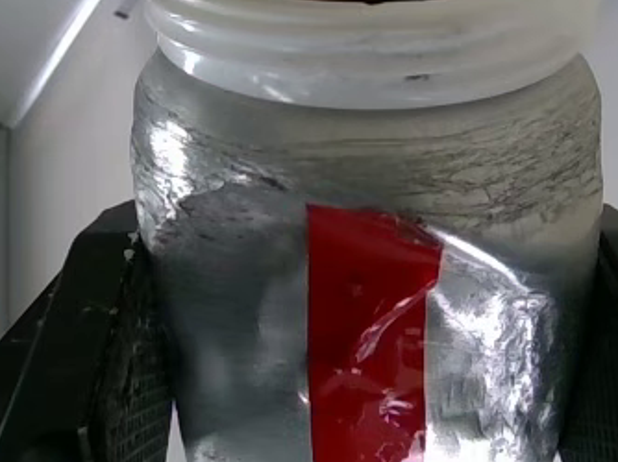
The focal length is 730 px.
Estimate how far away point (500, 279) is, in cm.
6.5
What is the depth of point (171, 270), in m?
0.07
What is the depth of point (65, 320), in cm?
6.8
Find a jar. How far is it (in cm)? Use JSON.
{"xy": [437, 111], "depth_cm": 6.0}
